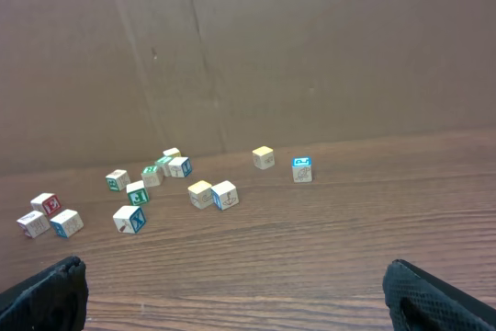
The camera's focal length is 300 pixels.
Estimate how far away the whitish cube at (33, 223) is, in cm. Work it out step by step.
Physical size: about 4.0 cm
Edges: (27, 213), (40, 234)
Size in the image = sqrt((40 - 27)^2 + (234 - 213)^2) = 25 px
Distance = focal length * physical size / size in the image = 300 * 4.0 / 25 = 48.0 cm
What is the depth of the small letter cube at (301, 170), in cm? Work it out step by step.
Physical size: about 3.9 cm
Edges: (301, 157), (302, 181)
Size in the image = sqrt((302 - 301)^2 + (181 - 157)^2) = 24 px
Distance = focal length * physical size / size in the image = 300 * 3.9 / 24 = 48.8 cm
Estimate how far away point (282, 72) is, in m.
0.565
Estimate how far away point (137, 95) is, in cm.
63.5
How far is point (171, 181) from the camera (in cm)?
57.7
